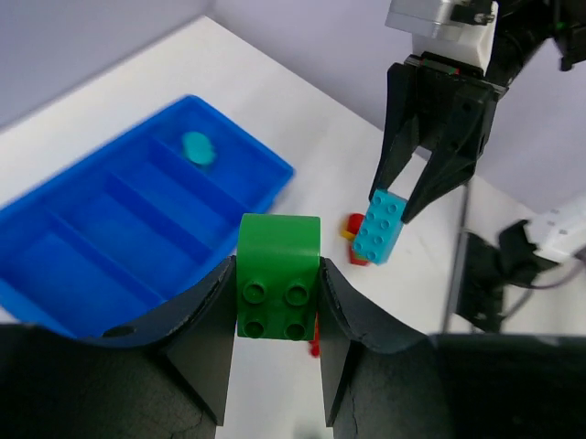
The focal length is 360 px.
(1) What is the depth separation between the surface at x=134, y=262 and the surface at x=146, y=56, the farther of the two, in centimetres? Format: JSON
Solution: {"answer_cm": 20.2}
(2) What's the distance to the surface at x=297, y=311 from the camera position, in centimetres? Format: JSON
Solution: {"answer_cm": 13.8}
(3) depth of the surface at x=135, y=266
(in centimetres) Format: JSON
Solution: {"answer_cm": 44.9}
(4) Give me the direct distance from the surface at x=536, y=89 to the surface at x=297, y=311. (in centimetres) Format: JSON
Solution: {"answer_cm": 75.9}
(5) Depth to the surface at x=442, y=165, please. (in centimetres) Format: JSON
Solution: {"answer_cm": 29.0}
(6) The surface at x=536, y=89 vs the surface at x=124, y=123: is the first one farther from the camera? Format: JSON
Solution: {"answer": true}
